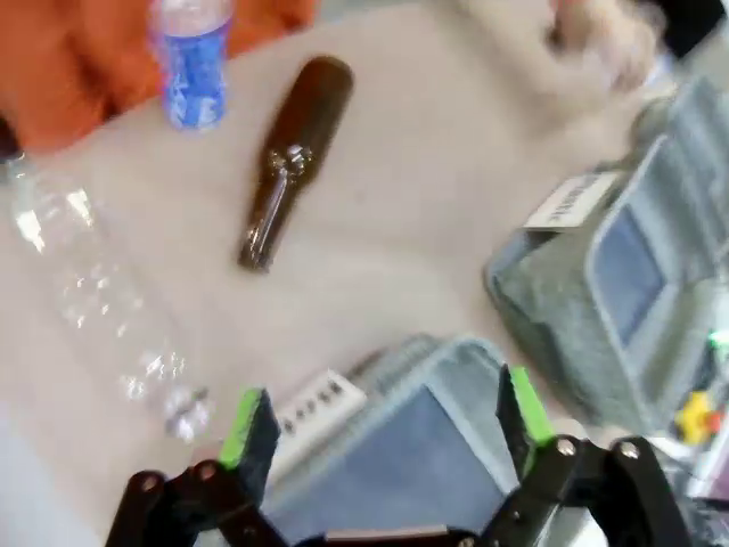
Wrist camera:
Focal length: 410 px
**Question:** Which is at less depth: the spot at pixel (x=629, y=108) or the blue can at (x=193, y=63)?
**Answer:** The blue can at (x=193, y=63).

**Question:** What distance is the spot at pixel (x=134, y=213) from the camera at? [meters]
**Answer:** 0.311 m.

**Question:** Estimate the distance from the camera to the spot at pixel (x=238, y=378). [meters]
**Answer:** 0.310 m.

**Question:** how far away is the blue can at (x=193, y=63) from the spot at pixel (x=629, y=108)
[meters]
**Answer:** 0.645 m.

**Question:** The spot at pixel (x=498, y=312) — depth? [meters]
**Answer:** 0.386 m.

